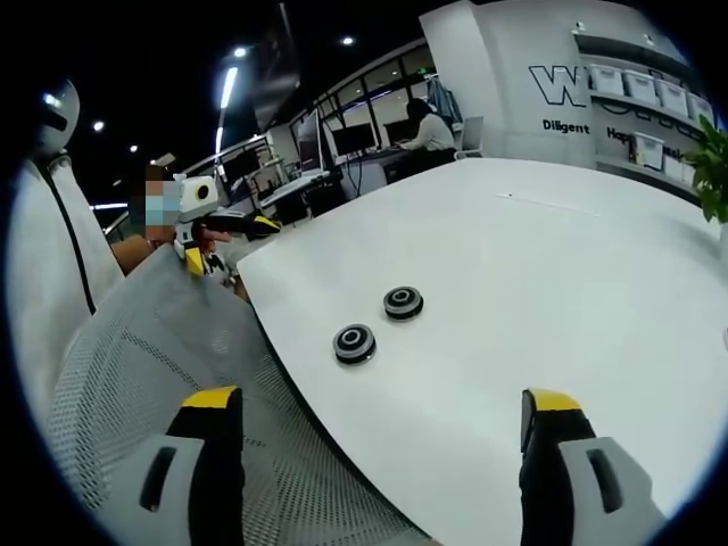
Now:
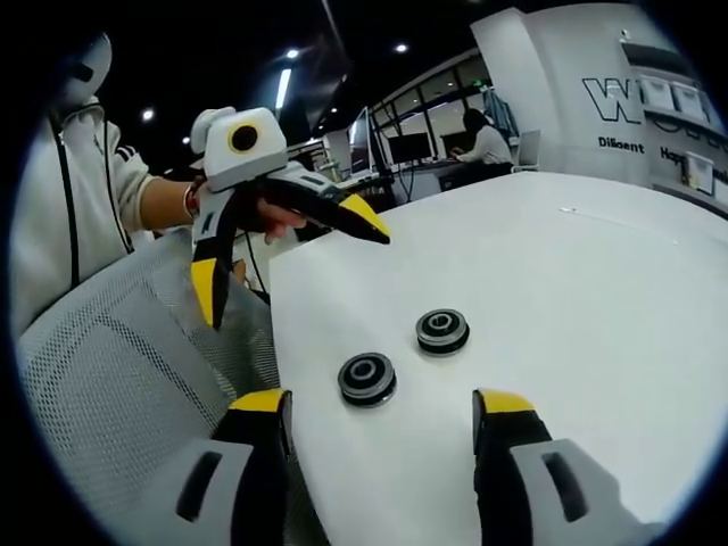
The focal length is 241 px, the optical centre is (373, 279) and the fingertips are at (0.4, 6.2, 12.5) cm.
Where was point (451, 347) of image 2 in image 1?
[410, 313]
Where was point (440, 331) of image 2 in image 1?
[402, 303]
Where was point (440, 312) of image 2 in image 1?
[400, 289]
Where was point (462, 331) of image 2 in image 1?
[417, 301]
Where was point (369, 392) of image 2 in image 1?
[357, 352]
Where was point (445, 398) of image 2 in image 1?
[413, 350]
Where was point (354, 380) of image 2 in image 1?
[345, 344]
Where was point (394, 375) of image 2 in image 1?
[373, 339]
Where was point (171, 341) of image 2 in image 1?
[176, 344]
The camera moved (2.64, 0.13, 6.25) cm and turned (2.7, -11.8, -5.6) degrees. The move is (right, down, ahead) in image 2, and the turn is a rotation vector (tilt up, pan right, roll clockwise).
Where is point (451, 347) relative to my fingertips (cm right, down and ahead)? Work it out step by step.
Same point in image 1: (410, 313)
Lens distortion: too large to triangulate
Depth by eye ≈ 17.6 cm
Right of the camera ≈ 6.0 cm
Down from the camera ≈ 5.3 cm
Offset = (right, down, depth) - fingertips = (6.0, 5.3, 17.6) - (0.4, 6.2, 12.5) = (5.6, -0.9, 5.1) cm
Between the fingers? no
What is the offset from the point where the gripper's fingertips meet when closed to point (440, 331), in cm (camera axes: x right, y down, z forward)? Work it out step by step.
Same point in image 1: (402, 303)
Lens distortion: too large to triangulate
Depth by eye ≈ 18.2 cm
Right of the camera ≈ 5.3 cm
Down from the camera ≈ 4.1 cm
Offset = (right, down, depth) - fingertips = (5.3, 4.1, 18.2) - (0.4, 6.2, 12.5) = (4.9, -2.1, 5.7) cm
Between the fingers? no
